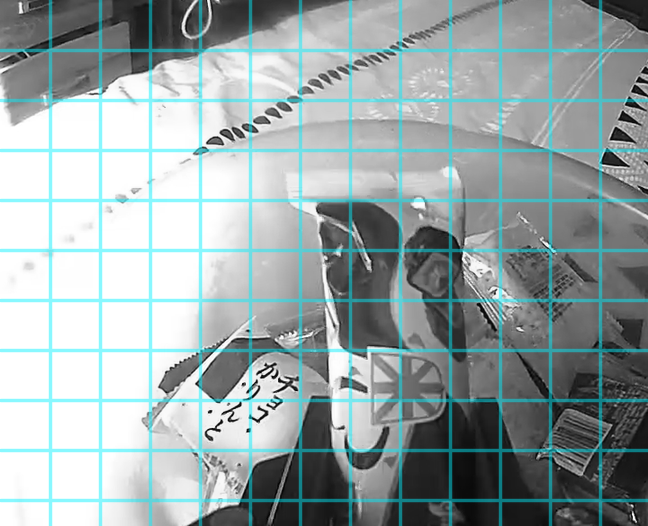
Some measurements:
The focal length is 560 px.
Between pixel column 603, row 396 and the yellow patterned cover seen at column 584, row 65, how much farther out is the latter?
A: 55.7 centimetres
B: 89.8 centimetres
A: 55.7 centimetres

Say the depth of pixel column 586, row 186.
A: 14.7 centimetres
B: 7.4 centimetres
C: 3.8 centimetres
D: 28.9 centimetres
D: 28.9 centimetres

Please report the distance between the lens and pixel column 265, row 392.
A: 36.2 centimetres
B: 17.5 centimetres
B: 17.5 centimetres

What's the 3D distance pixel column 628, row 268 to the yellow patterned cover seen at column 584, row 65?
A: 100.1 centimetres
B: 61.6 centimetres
B: 61.6 centimetres

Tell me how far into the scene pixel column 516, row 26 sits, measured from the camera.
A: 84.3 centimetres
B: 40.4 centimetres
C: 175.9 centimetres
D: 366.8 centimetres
A: 84.3 centimetres

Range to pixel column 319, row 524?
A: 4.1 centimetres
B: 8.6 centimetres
B: 8.6 centimetres

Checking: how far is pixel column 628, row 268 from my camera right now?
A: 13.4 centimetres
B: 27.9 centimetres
B: 27.9 centimetres

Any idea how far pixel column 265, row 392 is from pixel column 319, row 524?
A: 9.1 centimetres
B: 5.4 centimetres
A: 9.1 centimetres

